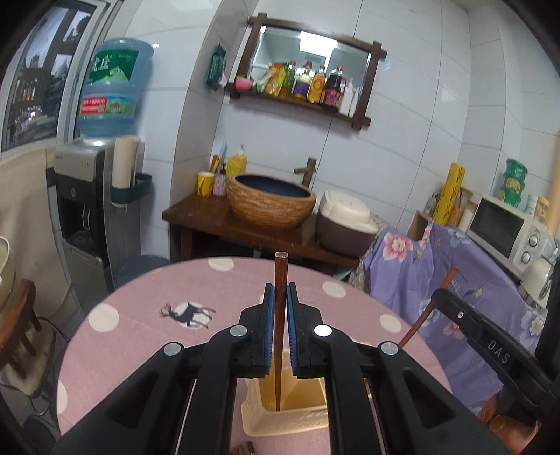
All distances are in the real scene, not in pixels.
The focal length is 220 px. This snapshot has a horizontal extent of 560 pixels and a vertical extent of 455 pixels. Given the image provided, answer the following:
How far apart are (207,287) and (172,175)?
532 millimetres

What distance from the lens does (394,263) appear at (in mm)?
749

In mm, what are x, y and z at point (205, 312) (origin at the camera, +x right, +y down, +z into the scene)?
(-151, 156, 394)

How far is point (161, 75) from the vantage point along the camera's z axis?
0.577 m

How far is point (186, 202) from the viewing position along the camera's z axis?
0.883m

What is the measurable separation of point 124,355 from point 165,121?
788mm

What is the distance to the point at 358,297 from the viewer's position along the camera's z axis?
22.12 inches

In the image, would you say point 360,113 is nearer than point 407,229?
Yes

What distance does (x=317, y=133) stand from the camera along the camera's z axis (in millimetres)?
1027

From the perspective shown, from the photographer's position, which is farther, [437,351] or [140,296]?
[437,351]

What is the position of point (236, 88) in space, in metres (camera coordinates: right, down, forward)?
(-0.216, -0.725, 0.866)

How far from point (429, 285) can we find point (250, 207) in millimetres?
900

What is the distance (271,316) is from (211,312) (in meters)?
0.359

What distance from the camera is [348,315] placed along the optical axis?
486 millimetres

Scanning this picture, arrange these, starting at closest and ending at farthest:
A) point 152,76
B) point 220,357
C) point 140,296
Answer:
point 220,357
point 140,296
point 152,76

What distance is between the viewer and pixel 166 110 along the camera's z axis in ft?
2.105

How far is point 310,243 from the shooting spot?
2.657 ft

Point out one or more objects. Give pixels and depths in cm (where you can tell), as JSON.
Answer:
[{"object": "cream plastic utensil basket", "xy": [280, 420]}, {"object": "rice cooker", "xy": [345, 224], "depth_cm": 70.5}, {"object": "water dispenser", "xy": [91, 196]}, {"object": "brown wooden chopstick", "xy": [280, 315], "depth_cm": 12.4}, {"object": "pink dotted table", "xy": [140, 308], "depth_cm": 34.1}, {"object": "woven basin", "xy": [271, 201], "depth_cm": 74.7}]
